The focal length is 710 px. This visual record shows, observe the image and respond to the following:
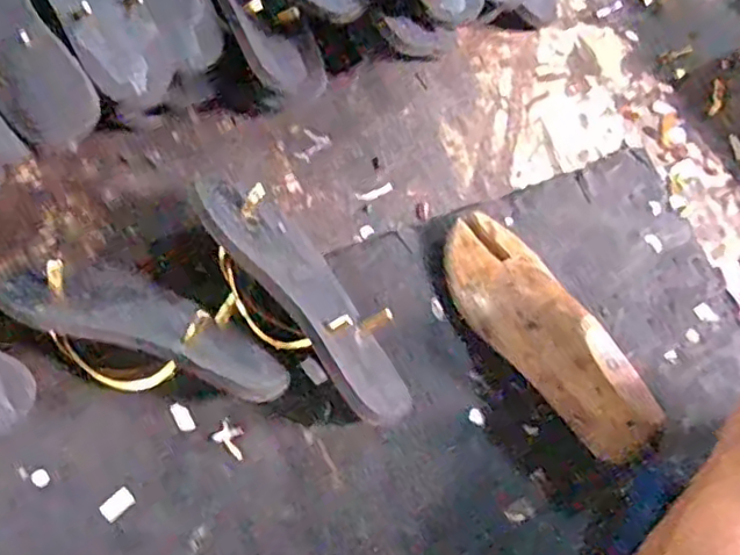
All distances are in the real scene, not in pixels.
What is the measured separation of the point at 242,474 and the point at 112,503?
105 millimetres

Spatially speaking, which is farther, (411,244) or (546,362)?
(411,244)

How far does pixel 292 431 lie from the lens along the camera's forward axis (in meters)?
0.585

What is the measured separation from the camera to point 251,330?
608mm

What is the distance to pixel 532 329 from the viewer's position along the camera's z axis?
21.95 inches

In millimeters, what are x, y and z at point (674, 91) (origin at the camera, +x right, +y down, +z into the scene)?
(310, -190, 725)

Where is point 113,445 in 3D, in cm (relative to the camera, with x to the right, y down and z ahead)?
(-21.1, 13.8, 58.5)

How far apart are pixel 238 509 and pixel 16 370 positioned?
0.217 m

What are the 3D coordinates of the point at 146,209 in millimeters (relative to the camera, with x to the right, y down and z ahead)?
(-214, -65, 685)

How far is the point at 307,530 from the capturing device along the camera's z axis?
1.821ft

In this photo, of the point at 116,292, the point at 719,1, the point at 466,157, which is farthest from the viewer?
the point at 719,1

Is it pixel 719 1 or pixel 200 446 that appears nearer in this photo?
pixel 200 446

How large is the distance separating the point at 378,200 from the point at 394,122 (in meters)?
0.088

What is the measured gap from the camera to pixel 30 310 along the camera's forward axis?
584 mm

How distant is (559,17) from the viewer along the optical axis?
77.0 cm

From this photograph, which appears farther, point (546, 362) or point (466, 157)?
point (466, 157)

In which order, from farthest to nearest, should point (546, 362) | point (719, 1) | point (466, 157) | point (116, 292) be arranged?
point (719, 1), point (466, 157), point (116, 292), point (546, 362)

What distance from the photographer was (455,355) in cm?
61.0

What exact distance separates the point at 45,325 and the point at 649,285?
1.693 feet

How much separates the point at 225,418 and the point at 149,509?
9.1 centimetres

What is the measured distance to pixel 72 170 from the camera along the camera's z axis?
70.5 centimetres

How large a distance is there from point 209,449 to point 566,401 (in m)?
0.290

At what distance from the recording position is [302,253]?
0.625 m
